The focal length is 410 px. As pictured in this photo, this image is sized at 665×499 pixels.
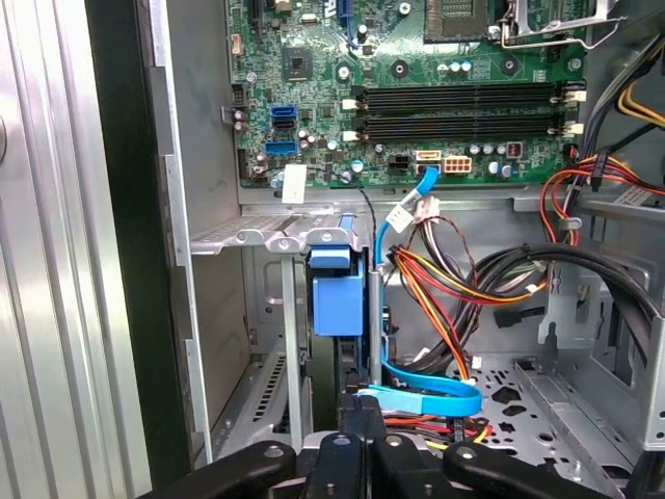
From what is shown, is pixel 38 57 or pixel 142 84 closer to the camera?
pixel 142 84

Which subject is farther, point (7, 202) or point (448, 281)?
point (7, 202)

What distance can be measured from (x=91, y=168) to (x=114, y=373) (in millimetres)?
184

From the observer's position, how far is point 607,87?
0.910ft

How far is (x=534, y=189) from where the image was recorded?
30.4 cm

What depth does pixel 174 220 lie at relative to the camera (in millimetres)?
164

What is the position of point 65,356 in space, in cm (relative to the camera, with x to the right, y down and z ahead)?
(-24.4, 9.3, 37.2)

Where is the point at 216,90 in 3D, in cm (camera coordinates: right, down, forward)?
(-7.7, -10.9, 27.3)

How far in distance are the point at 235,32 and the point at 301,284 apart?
20.7cm

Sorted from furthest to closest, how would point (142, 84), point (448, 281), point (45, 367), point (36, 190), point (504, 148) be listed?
point (45, 367)
point (36, 190)
point (504, 148)
point (448, 281)
point (142, 84)

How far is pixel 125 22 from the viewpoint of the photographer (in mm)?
144

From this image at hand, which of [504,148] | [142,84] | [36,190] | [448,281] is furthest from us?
[36,190]

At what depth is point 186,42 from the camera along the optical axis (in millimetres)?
232

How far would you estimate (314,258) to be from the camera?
6.61 inches

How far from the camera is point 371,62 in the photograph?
288 mm

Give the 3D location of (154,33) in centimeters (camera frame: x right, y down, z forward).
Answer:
(-6.6, -8.1, 15.0)

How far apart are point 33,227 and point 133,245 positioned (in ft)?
0.849

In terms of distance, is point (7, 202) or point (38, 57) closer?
point (38, 57)

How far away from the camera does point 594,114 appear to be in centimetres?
27.8

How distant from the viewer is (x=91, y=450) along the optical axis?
391 mm

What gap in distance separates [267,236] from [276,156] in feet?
0.478

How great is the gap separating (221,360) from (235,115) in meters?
0.170
